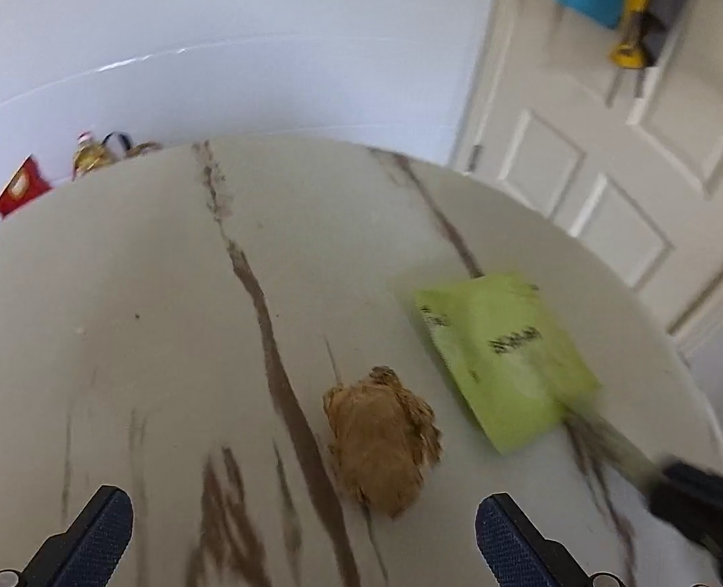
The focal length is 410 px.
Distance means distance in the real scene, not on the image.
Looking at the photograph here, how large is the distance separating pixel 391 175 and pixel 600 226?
32.32 inches

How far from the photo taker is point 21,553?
0.299ft

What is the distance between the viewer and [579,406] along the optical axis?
172 millimetres

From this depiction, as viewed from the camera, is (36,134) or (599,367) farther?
(36,134)

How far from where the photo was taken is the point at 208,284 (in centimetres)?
19.0

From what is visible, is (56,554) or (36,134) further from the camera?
(36,134)

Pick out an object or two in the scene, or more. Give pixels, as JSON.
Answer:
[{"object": "brown paper ball", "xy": [381, 441]}]

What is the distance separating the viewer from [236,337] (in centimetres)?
17.3

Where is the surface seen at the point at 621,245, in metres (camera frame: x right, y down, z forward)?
(0.597, -0.138, 0.831)

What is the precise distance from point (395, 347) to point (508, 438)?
62 millimetres

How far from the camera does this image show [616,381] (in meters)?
0.190

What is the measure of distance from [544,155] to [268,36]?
728 millimetres

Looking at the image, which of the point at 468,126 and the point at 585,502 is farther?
the point at 468,126

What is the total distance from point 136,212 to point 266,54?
846 millimetres

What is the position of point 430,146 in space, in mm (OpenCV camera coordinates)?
(228, -480, 1296)

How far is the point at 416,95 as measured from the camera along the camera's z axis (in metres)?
1.128

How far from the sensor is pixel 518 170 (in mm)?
1094

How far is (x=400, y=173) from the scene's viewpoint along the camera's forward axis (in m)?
0.282
